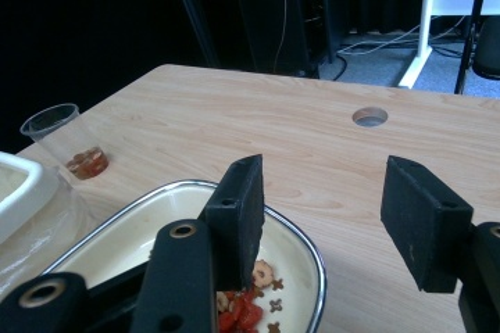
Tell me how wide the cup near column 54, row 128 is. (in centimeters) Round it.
My estimate is 6 centimeters.
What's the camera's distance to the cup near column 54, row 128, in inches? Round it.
Approximately 15 inches.
